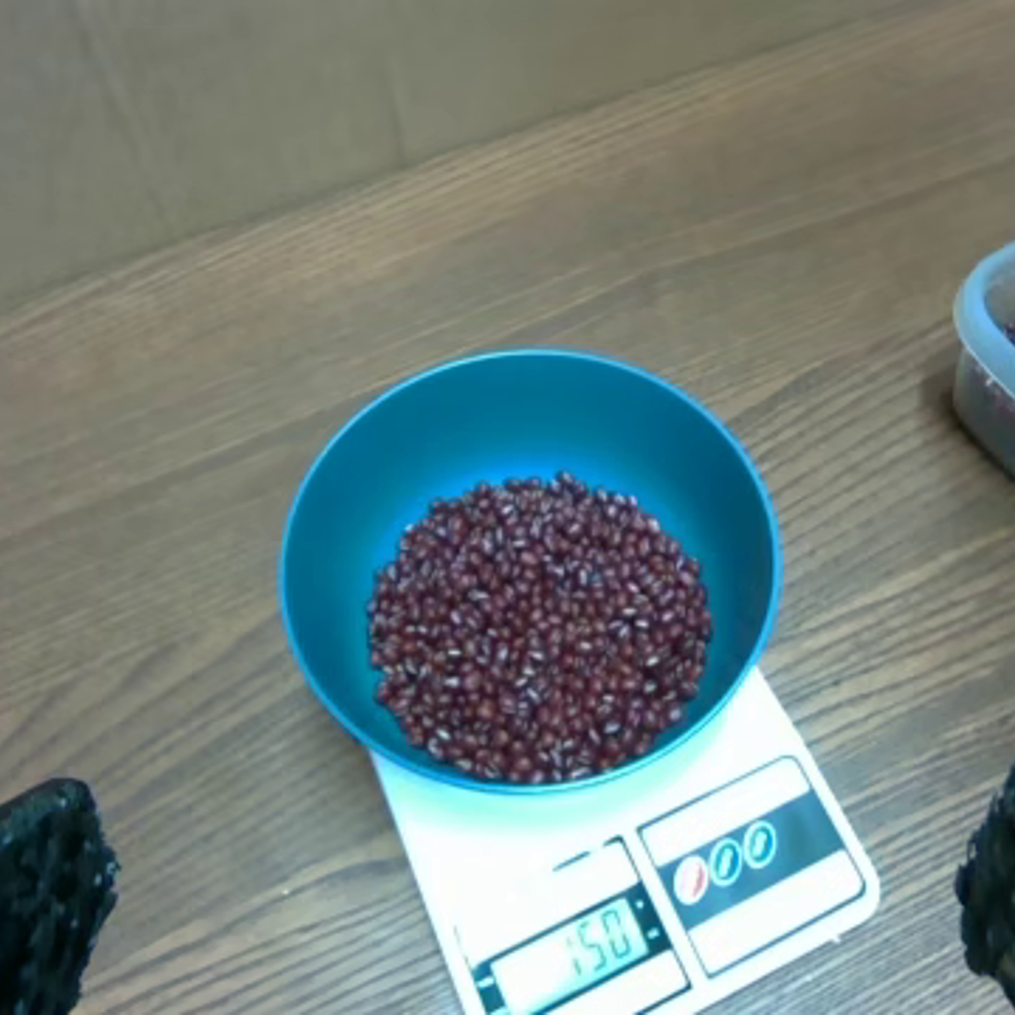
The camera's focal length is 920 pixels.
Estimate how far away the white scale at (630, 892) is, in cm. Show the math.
Physical size ≈ 15.6 cm
Edges: (430, 910), (841, 813)
Apparent size = √((841 - 430)² + (910 - 813)²) = 422 px
Depth = focal length · physical size / apparent size = 920 · 15.6 / 422 = 34.0 cm
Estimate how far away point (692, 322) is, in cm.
50.0
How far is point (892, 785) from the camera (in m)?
0.36
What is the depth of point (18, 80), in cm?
44.4
